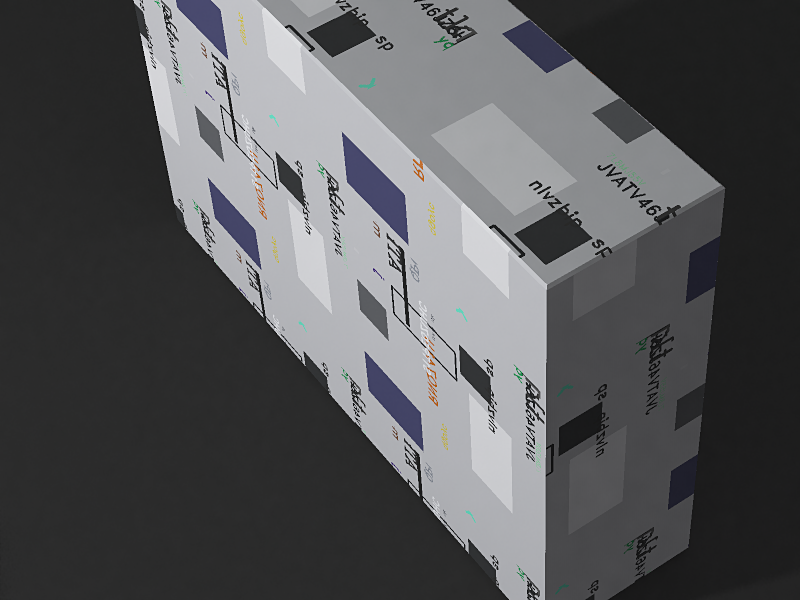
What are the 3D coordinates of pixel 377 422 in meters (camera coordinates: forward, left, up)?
(0.624, 0.007, -0.039)

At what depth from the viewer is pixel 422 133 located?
504mm

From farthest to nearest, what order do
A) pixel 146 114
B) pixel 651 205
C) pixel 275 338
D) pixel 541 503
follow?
pixel 146 114 → pixel 275 338 → pixel 541 503 → pixel 651 205

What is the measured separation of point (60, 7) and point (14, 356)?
7.07 inches

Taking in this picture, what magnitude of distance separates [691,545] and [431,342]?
0.386 ft

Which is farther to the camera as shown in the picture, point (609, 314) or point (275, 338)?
point (275, 338)

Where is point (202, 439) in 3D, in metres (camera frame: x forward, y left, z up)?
(0.644, 0.064, -0.045)

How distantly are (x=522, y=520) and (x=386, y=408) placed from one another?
7.3cm

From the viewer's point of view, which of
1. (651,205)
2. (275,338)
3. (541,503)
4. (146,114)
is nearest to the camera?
(651,205)

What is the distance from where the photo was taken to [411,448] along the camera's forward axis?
23.93 inches

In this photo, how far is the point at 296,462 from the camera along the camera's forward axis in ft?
2.087

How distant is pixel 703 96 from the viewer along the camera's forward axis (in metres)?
0.736

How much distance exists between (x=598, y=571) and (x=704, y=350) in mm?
84

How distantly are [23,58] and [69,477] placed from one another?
8.08 inches

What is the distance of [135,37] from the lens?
0.775 m

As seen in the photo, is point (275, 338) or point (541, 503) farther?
point (275, 338)

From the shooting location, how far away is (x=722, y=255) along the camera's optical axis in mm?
684

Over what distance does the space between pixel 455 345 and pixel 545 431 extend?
0.040m

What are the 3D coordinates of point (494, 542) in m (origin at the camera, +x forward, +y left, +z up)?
(0.584, -0.028, -0.071)

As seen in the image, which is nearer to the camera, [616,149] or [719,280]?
[616,149]

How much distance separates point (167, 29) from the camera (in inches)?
24.26

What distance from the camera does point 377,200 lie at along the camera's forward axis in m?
0.534

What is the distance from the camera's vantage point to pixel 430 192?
0.500m
